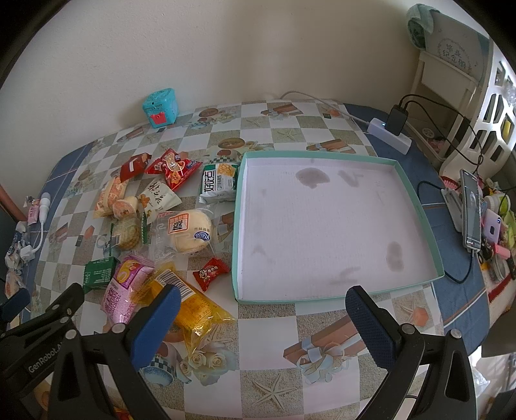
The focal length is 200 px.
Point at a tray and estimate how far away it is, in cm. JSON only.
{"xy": [415, 200], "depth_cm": 26.2}
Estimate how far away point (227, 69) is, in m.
0.396
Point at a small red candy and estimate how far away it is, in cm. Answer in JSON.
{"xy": [211, 273], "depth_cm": 22.6}
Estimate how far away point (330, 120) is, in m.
0.422
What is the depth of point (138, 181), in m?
0.337
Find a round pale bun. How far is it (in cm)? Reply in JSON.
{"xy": [190, 234], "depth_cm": 22.4}
